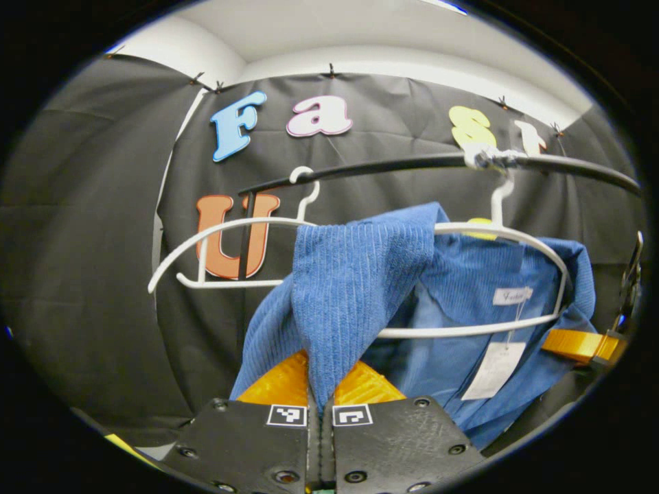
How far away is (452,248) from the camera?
15.6 cm

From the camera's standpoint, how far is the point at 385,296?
125mm

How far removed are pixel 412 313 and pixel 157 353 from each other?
2.982 ft

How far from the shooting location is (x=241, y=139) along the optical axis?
0.660 metres

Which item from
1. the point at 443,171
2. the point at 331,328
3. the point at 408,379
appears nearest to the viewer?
the point at 331,328

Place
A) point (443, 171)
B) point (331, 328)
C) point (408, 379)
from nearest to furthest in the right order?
point (331, 328) < point (408, 379) < point (443, 171)

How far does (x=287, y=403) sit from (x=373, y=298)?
2.94 inches

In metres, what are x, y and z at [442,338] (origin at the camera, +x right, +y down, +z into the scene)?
(0.097, 0.088, 0.154)

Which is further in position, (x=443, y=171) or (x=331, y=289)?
(x=443, y=171)

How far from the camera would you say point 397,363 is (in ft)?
0.497

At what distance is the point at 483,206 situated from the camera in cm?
51.7

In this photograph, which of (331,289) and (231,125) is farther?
(231,125)

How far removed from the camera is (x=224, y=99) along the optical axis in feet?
2.265

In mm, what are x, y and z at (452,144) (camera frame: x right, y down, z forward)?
(402, -376, 556)

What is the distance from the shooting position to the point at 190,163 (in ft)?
2.186

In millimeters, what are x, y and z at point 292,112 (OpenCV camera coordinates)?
(-127, -558, 649)

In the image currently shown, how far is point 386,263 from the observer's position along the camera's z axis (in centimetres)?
12.2

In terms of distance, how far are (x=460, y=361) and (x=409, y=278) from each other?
13.1 cm

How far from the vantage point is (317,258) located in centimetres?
12.5

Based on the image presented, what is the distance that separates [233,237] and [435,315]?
0.641 m

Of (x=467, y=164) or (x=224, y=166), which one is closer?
(x=467, y=164)

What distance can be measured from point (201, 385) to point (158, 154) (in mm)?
1096

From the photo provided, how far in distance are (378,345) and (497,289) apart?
0.119m
